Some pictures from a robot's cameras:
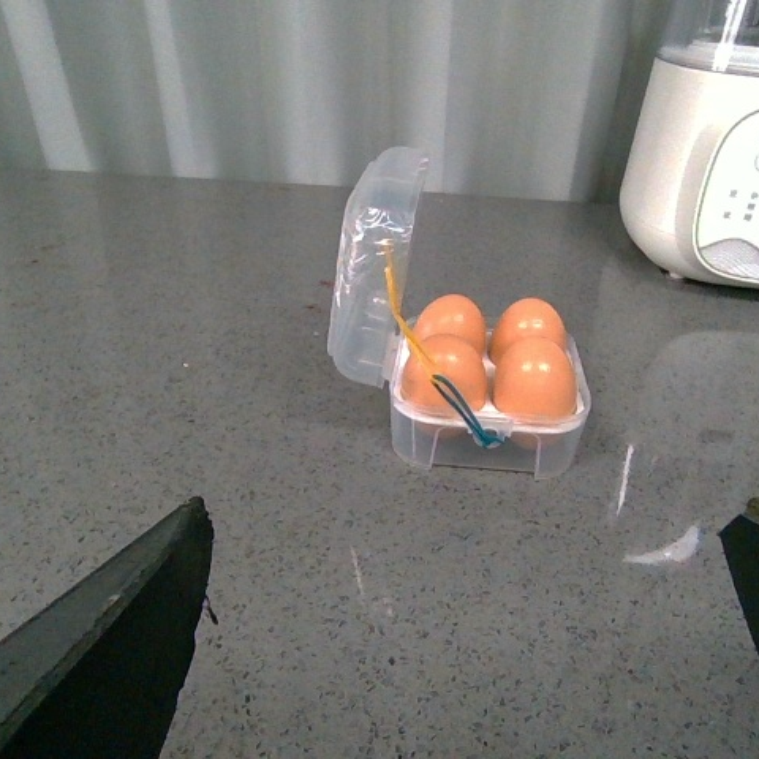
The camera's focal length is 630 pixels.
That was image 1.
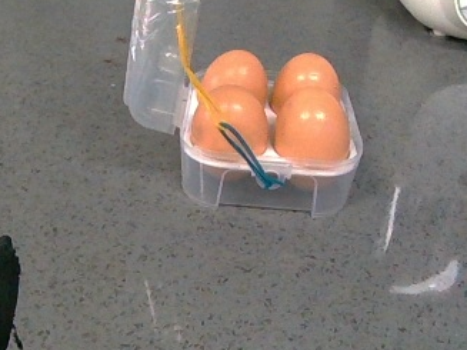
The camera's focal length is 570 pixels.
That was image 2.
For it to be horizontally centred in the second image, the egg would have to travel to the left.
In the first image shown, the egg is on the right.
